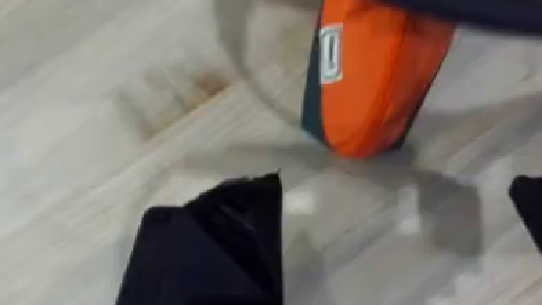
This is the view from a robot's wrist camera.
the spot at pixel (382, 112) or the spot at pixel (426, 203) farther away	The spot at pixel (426, 203).
est. distance the spot at pixel (119, 127) to the spot at pixel (119, 51)	6 cm.
the spot at pixel (136, 17) distance from lens	38 cm.
